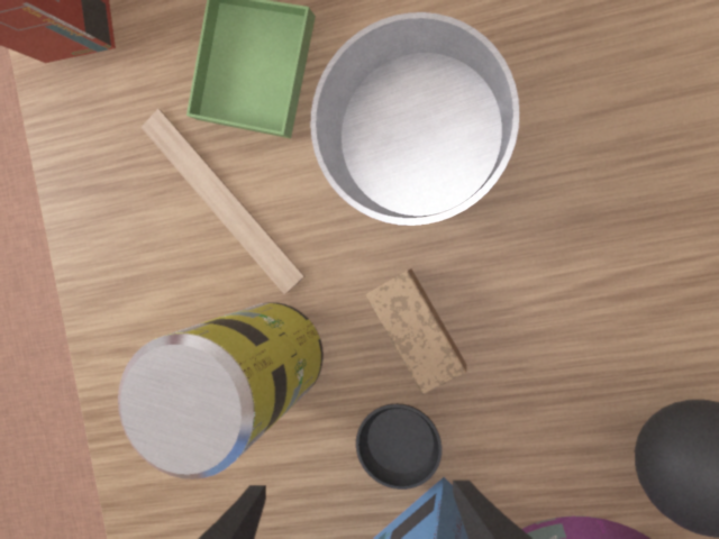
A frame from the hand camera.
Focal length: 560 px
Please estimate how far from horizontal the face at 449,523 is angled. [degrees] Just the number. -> 90
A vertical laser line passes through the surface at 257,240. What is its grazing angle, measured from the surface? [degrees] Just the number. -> 90
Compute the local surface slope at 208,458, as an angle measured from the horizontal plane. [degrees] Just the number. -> 0
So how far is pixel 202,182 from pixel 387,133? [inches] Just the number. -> 4.9
